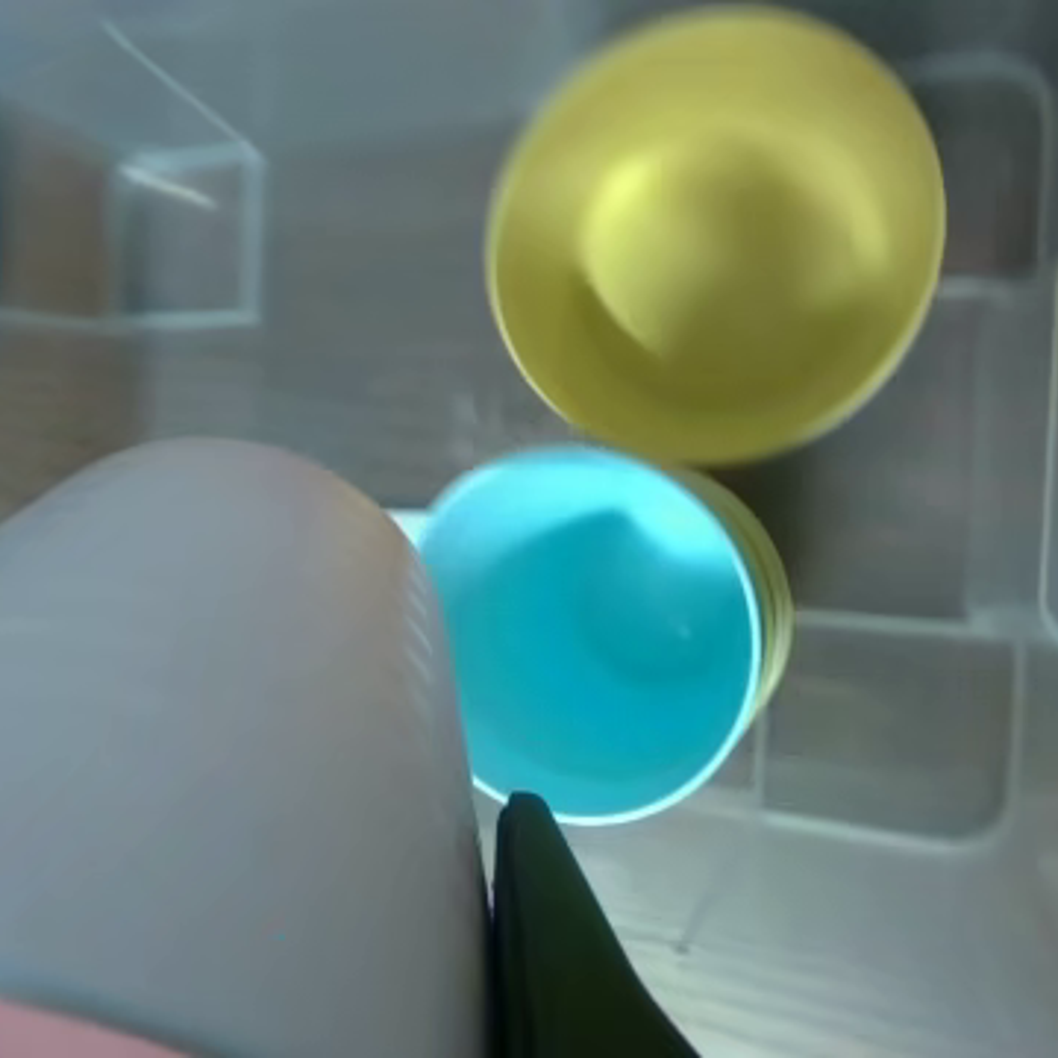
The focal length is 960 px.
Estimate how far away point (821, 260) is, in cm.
28.3
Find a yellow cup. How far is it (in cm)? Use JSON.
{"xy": [718, 218], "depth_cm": 29.3}
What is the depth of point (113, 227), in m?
0.421
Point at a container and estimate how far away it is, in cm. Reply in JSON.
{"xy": [947, 880], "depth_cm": 29.4}
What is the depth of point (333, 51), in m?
0.373
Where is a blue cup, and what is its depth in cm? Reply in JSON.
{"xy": [601, 598], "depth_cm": 26.4}
